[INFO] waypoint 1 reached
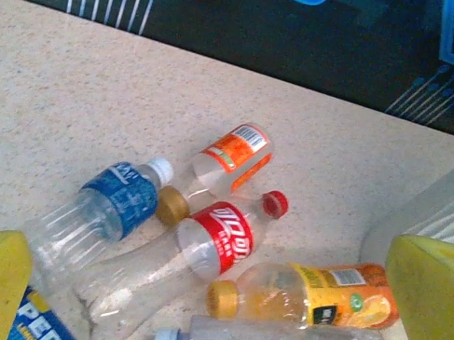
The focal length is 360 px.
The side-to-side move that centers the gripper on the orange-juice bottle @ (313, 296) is 10cm right.
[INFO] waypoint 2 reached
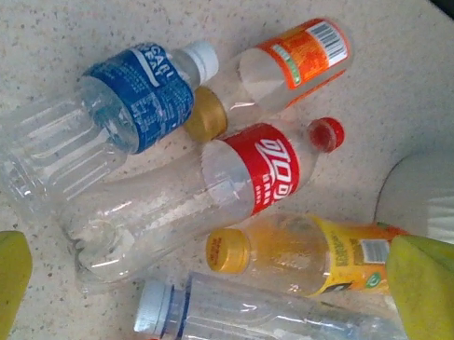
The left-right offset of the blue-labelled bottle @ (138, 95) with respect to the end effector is 4cm left.
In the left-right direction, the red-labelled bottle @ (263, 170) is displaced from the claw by 4cm right.
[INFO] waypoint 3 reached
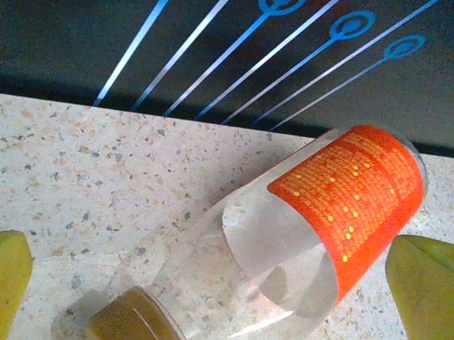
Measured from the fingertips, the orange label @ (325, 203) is 6cm away.
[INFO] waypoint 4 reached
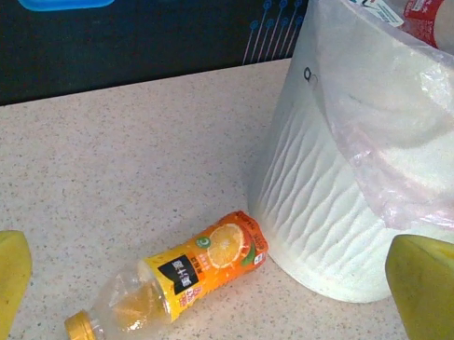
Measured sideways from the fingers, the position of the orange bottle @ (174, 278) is 3cm left.
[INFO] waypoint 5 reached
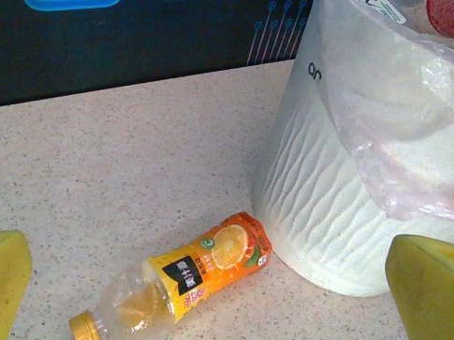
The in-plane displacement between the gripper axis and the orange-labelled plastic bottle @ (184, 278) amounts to 2cm left and 21cm down.
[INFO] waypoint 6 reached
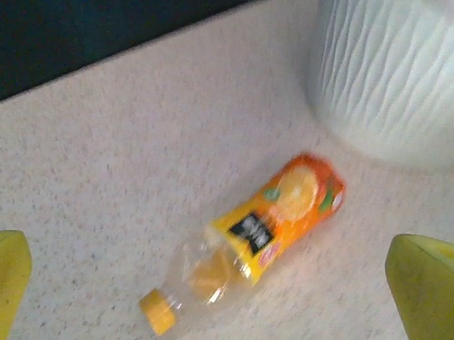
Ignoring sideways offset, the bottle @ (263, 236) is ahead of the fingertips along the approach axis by 15cm.
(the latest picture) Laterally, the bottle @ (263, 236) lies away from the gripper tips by 5cm right.
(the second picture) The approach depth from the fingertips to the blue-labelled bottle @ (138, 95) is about 12cm.
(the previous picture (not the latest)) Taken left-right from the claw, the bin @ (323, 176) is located 10cm right.
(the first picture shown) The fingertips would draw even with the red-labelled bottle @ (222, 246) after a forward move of 17cm.
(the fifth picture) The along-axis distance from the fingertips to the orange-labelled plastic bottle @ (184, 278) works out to 16cm.
